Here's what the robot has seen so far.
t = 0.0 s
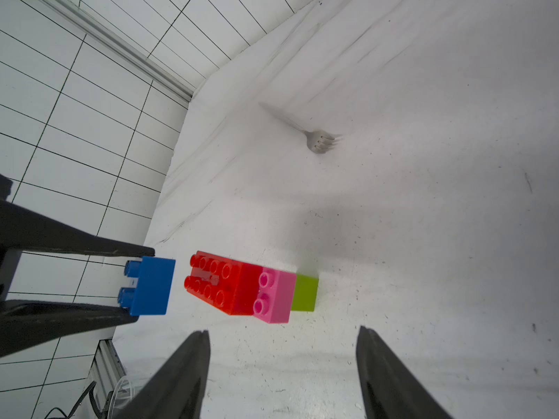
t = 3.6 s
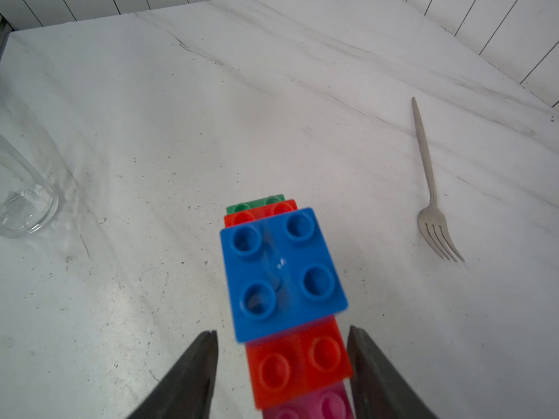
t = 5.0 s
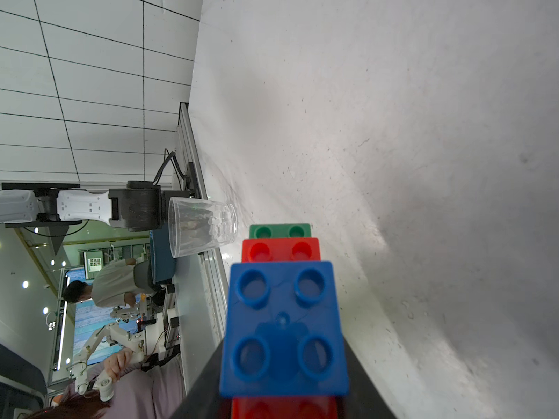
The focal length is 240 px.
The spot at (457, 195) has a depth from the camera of 101mm.
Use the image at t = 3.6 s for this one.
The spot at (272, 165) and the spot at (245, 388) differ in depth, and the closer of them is the spot at (245, 388).
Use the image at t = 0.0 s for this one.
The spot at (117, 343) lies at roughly 562mm from the camera.
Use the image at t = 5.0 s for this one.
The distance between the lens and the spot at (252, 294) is 71mm.
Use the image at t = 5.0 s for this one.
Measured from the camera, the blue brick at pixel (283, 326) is 66mm away.
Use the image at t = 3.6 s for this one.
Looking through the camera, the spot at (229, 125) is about 291mm away.
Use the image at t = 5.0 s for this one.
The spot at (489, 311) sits 93mm from the camera.
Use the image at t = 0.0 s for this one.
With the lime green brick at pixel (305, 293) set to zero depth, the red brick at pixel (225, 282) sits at -70mm.
